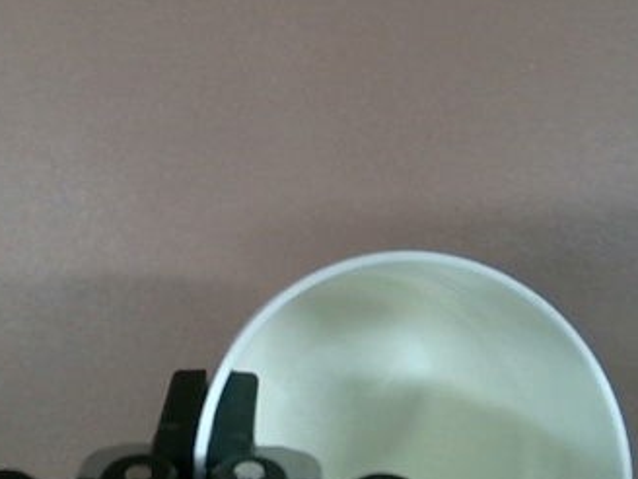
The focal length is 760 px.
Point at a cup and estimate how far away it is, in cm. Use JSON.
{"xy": [415, 365], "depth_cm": 20.0}
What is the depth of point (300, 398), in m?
0.207
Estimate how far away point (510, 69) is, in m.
0.273
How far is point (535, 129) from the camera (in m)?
0.270
